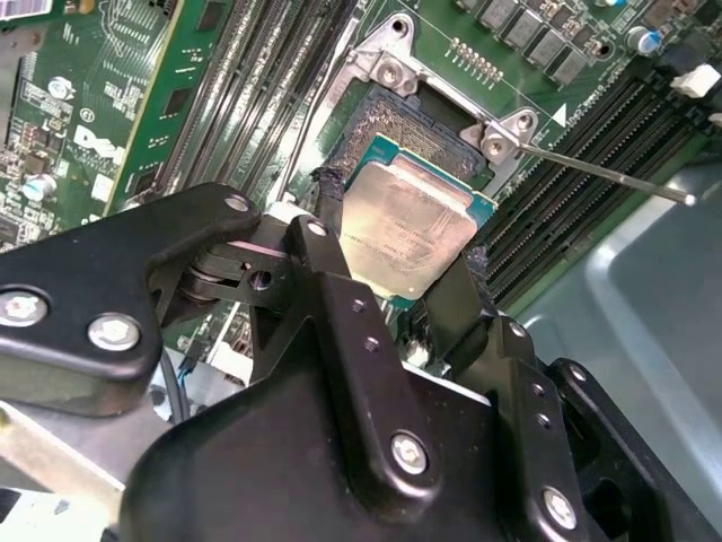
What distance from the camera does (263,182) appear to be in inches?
7.01

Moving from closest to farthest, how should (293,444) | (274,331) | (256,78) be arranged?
(293,444)
(274,331)
(256,78)

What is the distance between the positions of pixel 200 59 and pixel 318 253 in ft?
0.29

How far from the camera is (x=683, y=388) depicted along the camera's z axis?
0.442ft

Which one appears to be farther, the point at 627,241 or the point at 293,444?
the point at 627,241

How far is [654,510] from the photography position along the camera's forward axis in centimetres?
8.3

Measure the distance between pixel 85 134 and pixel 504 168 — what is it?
0.16 m

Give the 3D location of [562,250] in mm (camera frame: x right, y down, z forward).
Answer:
(86, -8, 189)

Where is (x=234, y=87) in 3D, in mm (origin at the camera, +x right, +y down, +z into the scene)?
(-44, -64, 157)

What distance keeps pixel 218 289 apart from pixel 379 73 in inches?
3.70

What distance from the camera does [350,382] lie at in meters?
0.07

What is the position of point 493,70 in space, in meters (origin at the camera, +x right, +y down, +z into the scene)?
(0.046, -0.068, 0.152)

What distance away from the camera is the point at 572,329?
0.18 metres

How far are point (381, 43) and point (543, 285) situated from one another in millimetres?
124

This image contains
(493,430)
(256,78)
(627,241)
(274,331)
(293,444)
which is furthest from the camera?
(627,241)

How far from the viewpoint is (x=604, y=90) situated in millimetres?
155

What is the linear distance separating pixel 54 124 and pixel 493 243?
181 mm

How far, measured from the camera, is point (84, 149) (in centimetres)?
17.6

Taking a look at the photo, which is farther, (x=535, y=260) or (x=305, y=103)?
(x=535, y=260)

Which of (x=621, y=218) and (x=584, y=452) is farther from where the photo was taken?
(x=621, y=218)

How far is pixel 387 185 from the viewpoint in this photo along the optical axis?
0.445 ft

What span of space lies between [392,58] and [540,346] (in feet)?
0.43

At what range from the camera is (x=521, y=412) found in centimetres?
8.4
